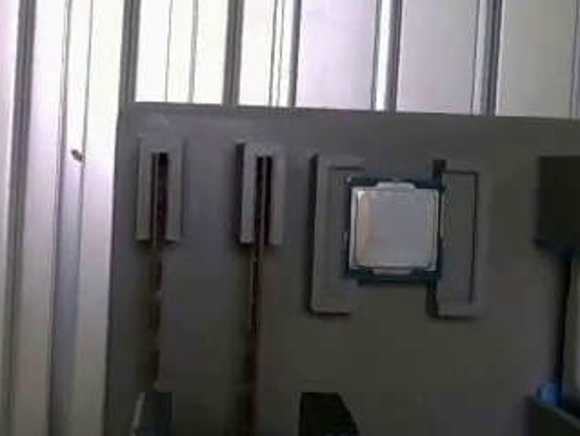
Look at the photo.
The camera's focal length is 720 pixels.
Q1. The point at (486, 49): more than 200 mm from the lens or not?
A1. yes

Q2. How far from the point at (179, 164) is the point at (539, 360)? [mm] Tell me briefly.
A2. Roughly 159 mm.

Q3. Find the distance between the point at (282, 135) and the point at (295, 62). [mm] Tell me briefly.
A3. About 30 mm apart.

